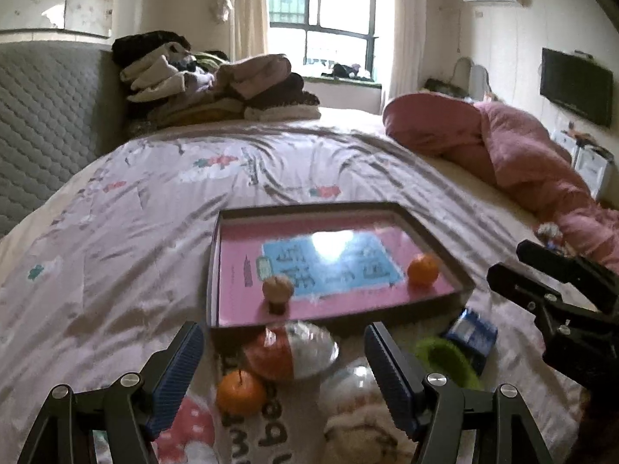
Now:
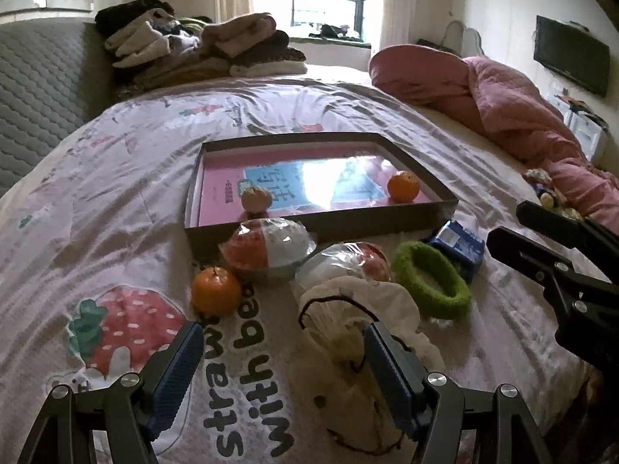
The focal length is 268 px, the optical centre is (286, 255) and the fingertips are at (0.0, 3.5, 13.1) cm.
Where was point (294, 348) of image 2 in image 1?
[315, 448]
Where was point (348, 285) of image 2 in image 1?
[372, 413]
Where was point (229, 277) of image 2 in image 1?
[253, 382]
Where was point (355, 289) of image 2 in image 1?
[378, 417]
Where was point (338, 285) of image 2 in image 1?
[363, 414]
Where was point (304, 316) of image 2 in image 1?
[329, 434]
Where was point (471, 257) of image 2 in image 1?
[484, 350]
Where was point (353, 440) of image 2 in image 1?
out of view
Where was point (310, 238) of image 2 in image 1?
[333, 343]
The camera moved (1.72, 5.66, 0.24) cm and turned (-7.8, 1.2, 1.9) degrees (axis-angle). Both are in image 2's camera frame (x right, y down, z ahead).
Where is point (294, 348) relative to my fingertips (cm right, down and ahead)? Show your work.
In image 1: (315, 448)
Lens distortion: too large to triangulate
Depth by eye ≈ 18.0 cm
Right of the camera ≈ 0.5 cm
Down from the camera ≈ 6.6 cm
From the fingertips = (right, down, depth) - fingertips = (0.5, 6.6, 18.0) - (0.0, 3.5, 13.1) = (0.5, 3.1, 4.9) cm
Between the fingers? no
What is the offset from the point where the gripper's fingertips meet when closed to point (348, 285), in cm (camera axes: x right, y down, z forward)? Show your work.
In image 1: (372, 413)
Lens distortion: too large to triangulate
Depth by eye ≈ 14.0 cm
Right of the camera = (x - centre x) · depth / focal length = (348 - 286) · 14.0 / 268 = 3.2 cm
Down from the camera = (y - centre y) · depth / focal length = (285 - 255) · 14.0 / 268 = 1.6 cm
From the fingertips = (right, down, depth) - fingertips = (3.2, 1.6, 14.0) - (0.0, 3.5, 13.1) = (3.2, -1.9, 0.9) cm
Between the fingers? maybe
